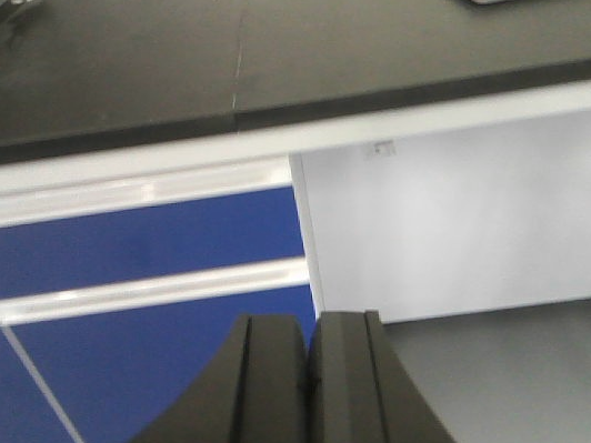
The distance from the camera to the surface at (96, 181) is 58.3 cm.
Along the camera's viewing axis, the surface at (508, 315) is 116.8 cm out.
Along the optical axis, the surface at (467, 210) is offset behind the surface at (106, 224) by 40.9 cm.
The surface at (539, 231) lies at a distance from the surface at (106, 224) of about 81.8 cm.
